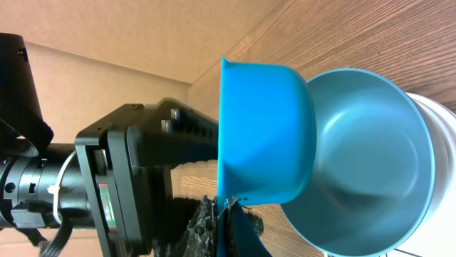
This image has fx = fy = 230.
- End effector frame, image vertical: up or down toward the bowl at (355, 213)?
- down
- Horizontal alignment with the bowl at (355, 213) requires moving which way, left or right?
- right
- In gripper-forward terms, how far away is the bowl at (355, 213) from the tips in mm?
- 116 mm
